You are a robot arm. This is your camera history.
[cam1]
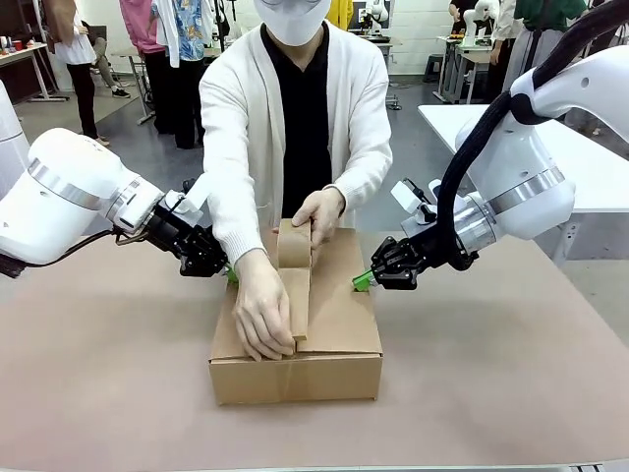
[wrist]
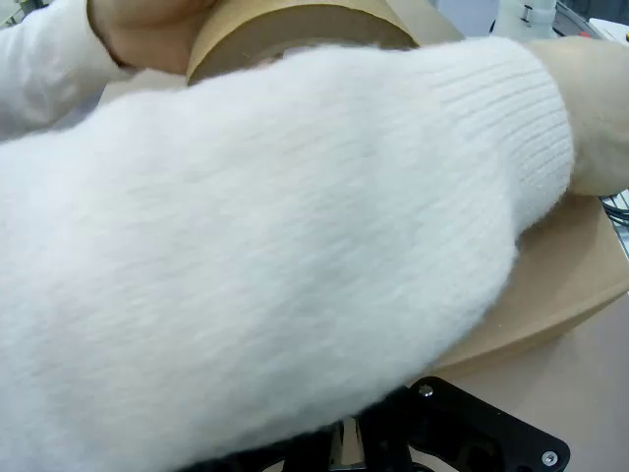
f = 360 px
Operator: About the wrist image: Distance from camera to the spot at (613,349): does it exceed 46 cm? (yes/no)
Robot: no
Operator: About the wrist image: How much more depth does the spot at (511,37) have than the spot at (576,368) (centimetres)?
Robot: 29.4 cm
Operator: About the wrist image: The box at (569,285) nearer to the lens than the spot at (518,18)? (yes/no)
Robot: yes
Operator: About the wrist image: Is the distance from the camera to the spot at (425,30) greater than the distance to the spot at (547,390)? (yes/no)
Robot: yes
